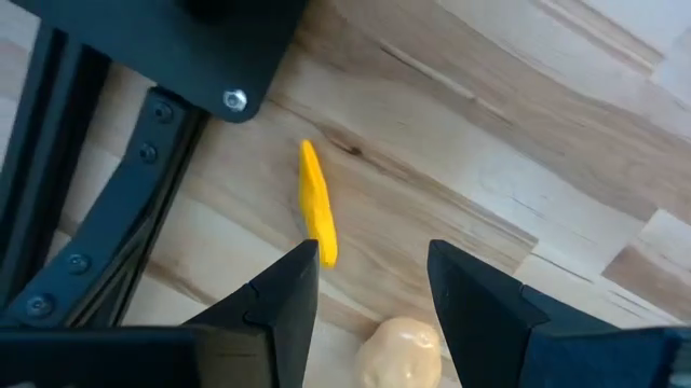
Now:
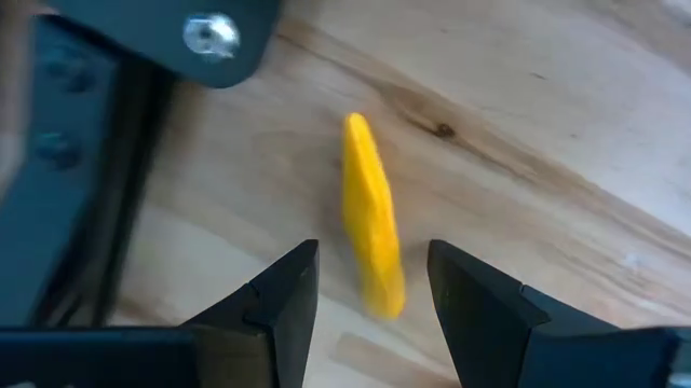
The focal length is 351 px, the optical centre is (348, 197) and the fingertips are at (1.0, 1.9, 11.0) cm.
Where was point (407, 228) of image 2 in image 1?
[335, 206]
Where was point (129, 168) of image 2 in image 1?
[176, 167]
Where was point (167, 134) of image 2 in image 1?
[198, 149]
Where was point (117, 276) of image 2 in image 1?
[152, 244]
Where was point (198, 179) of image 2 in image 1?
[213, 176]
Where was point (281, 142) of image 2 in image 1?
[264, 156]
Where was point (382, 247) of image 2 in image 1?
[322, 218]
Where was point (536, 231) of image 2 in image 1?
[412, 211]
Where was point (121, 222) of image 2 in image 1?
[164, 201]
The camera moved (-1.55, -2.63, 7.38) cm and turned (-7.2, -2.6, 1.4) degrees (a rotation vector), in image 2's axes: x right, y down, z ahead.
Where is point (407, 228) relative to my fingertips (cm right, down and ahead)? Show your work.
Same point in image 1: (335, 206)
Lens distortion: small
With the camera's turn undone = (335, 206) rotated by (7.2, 2.6, -1.4) degrees = (351, 162)
Shift in y = 162 - 228 = -66 px
Pixels from centre = 162 - 197 = -35 px
Depth = (focal length * move down - pixels from centre * move ahead) / shift = (351 * (-2.63) - (-35) * 7.38) / (-66) = (-923.13 - (-258.3)) / (-66) = -664.83 / (-66) = 10.1 cm
Right of the camera = (x - centre x) * depth / focal length = (407 - 348) * 10.1 / 351 = 1.7 cm
Down from the camera = (y - centre y) * depth / focal length = (228 - 197) * 10.1 / 351 = 0.9 cm
Offset = (right, down, depth) - fingertips = (1.7, 0.9, 10.1) - (1.0, 1.9, 11.0) = (0.7, -1.0, -0.9) cm
Between the fingers? maybe
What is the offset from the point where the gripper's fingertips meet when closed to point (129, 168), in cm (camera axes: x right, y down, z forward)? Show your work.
Same point in image 1: (176, 167)
Lens distortion: small
With the camera's turn undone = (176, 167) rotated by (7.2, 2.6, -1.4) degrees = (191, 127)
Shift in x = 191 - 129 = 62 px
Pixels from centre = 191 - 348 = -157 px
Depth = (focal length * move right - pixels from centre * move ahead) / shift = (351 * (-1.55) - (-157) * 7.38) / 62 = (-544.05 - (-1158.66)) / 62 = 614.61 / 62 = 9.9 cm
Right of the camera = (x - centre x) * depth / focal length = (129 - 348) * 9.9 / 351 = -6.2 cm
Down from the camera = (y - centre y) * depth / focal length = (168 - 197) * 9.9 / 351 = -0.8 cm
Offset = (right, down, depth) - fingertips = (-6.2, -0.8, 9.9) - (1.0, 1.9, 11.0) = (-7.2, -2.7, -1.1) cm
Between the fingers? no
